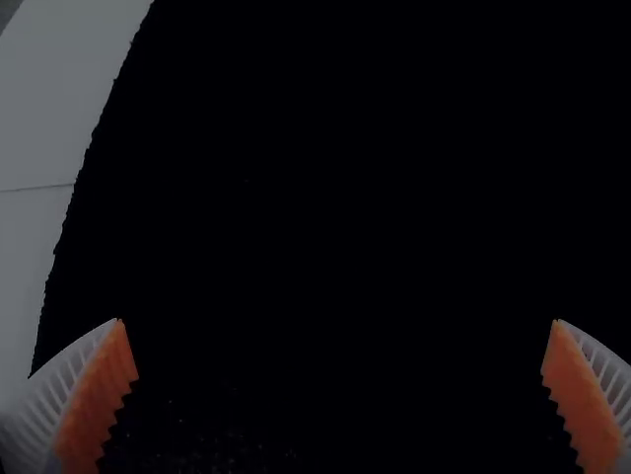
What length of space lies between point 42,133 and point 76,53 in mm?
77

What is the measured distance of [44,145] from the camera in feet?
0.958

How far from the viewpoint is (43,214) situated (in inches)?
10.56

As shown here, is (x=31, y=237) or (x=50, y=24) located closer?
(x=31, y=237)

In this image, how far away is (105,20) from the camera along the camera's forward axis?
1.134 ft

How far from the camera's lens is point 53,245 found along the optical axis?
26.0 cm

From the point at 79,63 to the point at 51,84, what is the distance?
0.025 m

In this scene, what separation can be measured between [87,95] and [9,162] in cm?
7.1

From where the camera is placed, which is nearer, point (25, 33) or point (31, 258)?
point (31, 258)

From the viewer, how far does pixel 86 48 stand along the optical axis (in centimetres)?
33.2

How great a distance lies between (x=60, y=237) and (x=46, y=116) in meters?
0.110

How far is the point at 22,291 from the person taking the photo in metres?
0.248

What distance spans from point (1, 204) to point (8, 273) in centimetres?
5.4

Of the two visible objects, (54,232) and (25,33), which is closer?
(54,232)

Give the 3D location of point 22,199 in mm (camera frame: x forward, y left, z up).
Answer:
(276, 197, 29)

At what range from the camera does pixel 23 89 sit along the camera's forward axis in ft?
1.061

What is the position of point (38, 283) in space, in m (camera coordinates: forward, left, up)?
(0.250, 0.165, -0.020)

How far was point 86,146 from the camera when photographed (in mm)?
286

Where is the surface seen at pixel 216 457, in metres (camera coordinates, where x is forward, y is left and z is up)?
(0.200, 0.052, -0.086)

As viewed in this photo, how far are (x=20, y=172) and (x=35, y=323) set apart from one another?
10.9 cm

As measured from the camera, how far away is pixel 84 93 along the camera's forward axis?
1.012 feet
